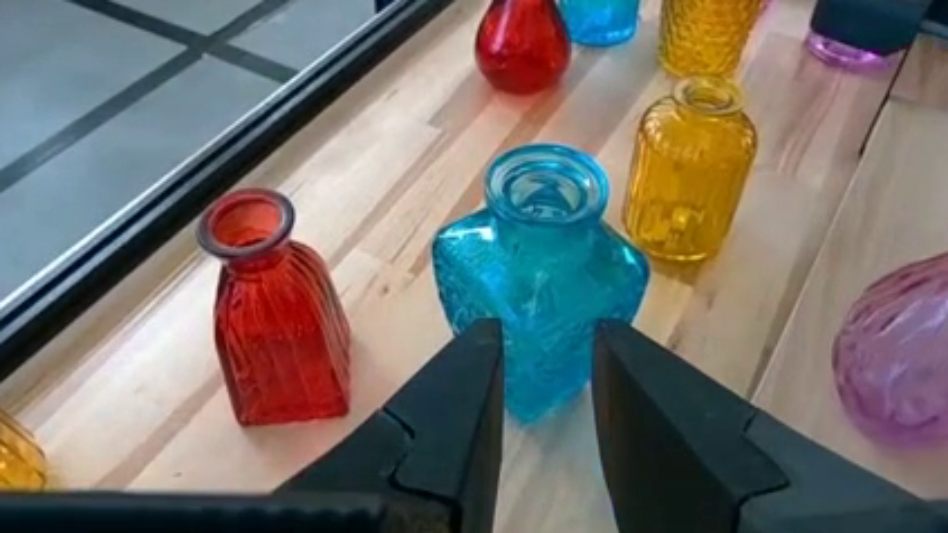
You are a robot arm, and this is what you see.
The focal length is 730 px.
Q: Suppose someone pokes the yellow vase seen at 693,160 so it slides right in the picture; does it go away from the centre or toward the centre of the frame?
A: away from the centre
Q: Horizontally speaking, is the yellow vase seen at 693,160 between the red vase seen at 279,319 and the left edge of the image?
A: no
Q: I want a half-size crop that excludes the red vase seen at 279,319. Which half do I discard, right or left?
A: left
